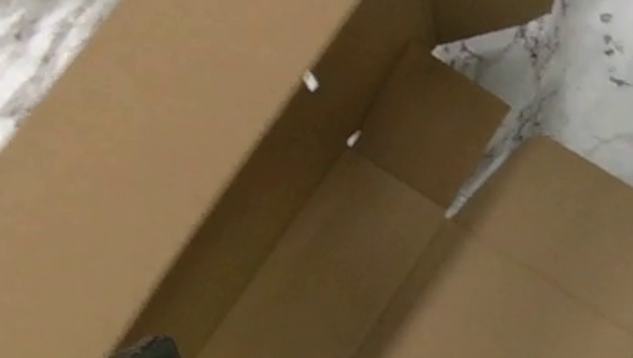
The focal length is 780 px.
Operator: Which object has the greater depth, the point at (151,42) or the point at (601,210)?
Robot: The point at (601,210)
